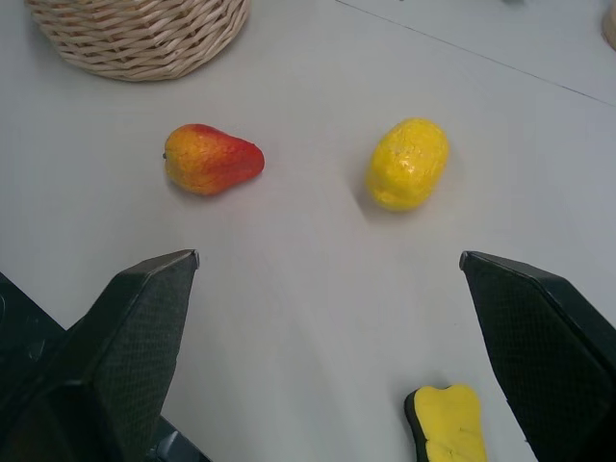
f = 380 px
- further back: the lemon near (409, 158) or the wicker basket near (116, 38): the wicker basket
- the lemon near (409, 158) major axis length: 7.4 centimeters
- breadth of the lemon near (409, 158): 4.9 centimeters
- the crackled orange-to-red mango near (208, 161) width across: 6.6 centimeters
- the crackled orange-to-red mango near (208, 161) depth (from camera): 26.8 centimeters
